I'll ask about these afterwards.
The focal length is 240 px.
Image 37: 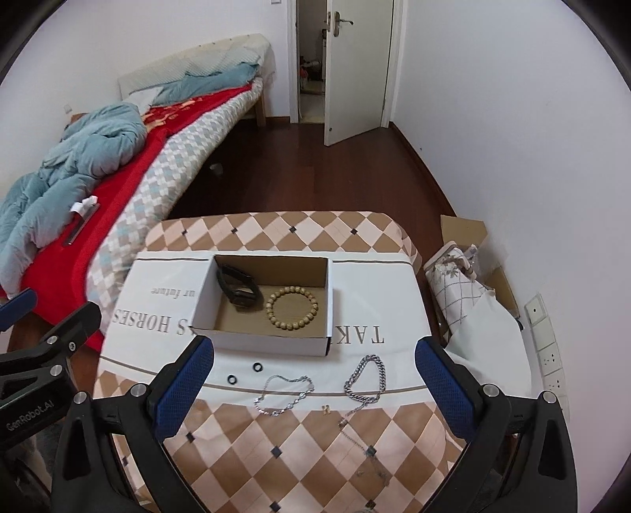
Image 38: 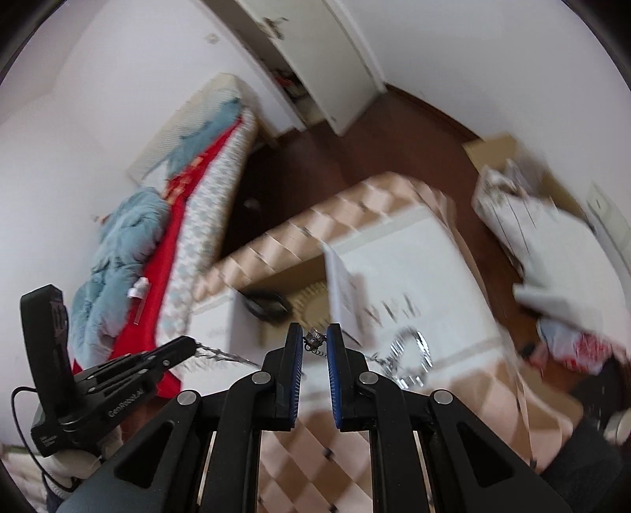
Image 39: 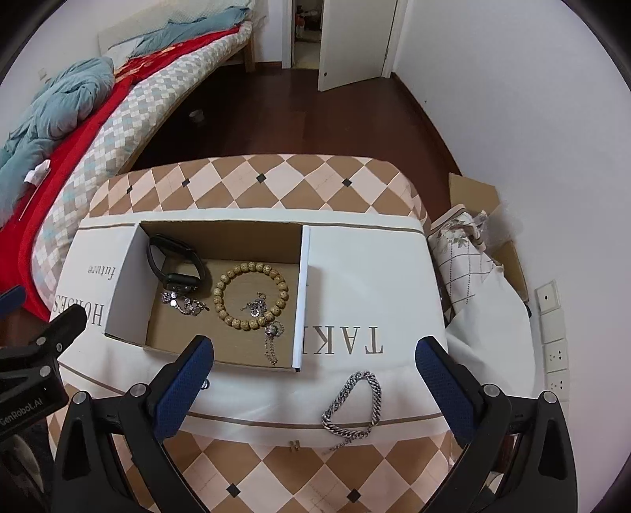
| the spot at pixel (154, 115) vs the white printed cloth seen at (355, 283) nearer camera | The white printed cloth seen at (355, 283). |
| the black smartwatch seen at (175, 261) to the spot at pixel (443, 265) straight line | 63.7 cm. |
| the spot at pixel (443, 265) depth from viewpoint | 61.3 cm. |
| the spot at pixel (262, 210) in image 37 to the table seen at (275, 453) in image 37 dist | 112.3 cm. |
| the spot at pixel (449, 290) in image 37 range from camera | 68.7 cm. |
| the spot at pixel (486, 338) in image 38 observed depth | 22.1 cm. |
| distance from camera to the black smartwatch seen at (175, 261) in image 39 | 26.0 cm. |
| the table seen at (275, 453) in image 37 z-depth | 24.2 cm. |
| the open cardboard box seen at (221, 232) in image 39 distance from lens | 22.1 cm. |
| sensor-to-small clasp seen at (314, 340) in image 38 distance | 13.1 cm. |
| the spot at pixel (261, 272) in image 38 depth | 48.8 cm. |
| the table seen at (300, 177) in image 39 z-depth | 32.7 cm. |
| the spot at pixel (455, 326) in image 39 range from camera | 55.3 cm. |
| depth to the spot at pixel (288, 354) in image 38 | 9.2 cm. |
